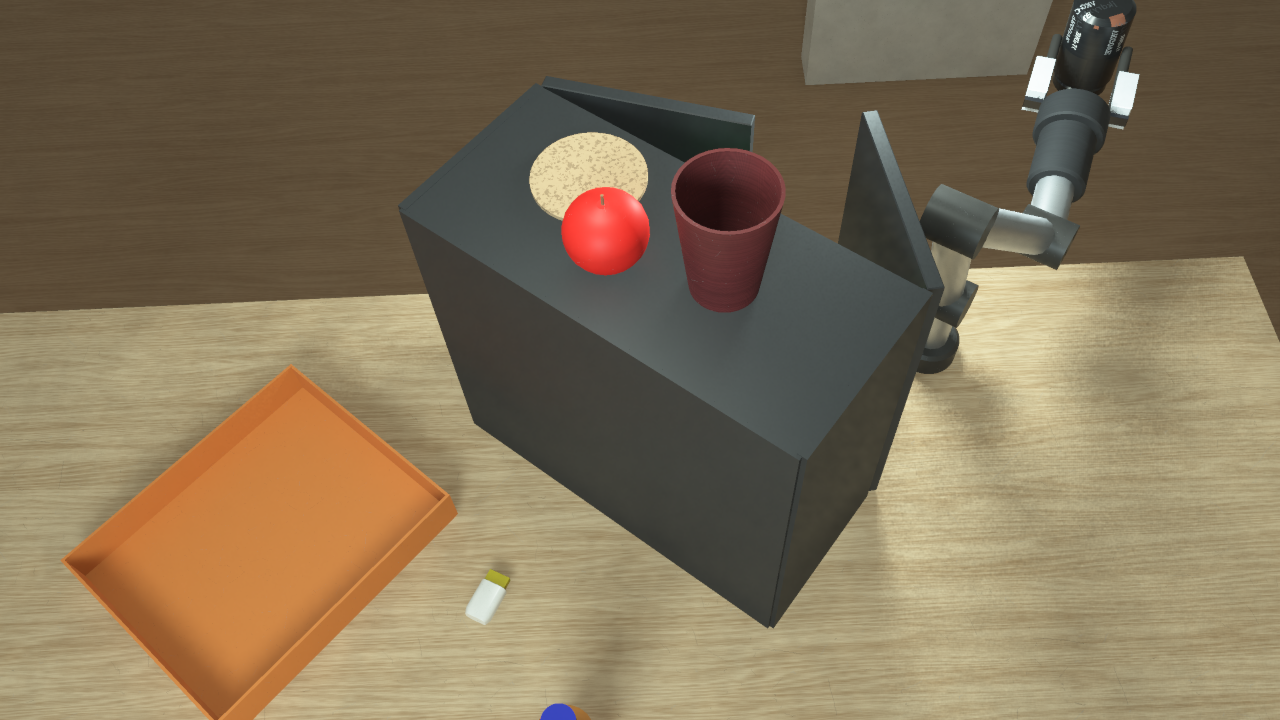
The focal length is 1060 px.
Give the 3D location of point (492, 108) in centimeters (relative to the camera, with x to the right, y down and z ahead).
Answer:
(-39.4, -67.2, 282.1)

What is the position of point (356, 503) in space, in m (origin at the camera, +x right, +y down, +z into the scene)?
(-0.312, 0.158, 1.164)

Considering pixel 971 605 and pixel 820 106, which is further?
pixel 820 106

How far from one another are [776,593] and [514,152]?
47.3 cm

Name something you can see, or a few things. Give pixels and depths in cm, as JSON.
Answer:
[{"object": "coaster", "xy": [585, 170], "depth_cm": 91.4}, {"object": "jar", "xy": [1092, 43], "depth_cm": 121.6}]

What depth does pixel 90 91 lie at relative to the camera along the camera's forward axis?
2.92 metres

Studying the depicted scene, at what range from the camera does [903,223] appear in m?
0.87

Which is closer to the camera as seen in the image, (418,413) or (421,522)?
(421,522)

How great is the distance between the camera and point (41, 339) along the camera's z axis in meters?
1.31

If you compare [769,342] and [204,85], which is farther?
[204,85]

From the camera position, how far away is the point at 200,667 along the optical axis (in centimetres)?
107.2

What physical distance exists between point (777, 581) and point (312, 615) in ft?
1.60

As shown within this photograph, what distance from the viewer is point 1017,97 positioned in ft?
9.07

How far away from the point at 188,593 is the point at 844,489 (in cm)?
69.1

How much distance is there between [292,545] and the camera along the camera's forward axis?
1140 mm

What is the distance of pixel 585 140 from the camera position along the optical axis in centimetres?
93.3

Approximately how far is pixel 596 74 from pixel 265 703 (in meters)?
2.16

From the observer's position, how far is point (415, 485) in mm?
1173
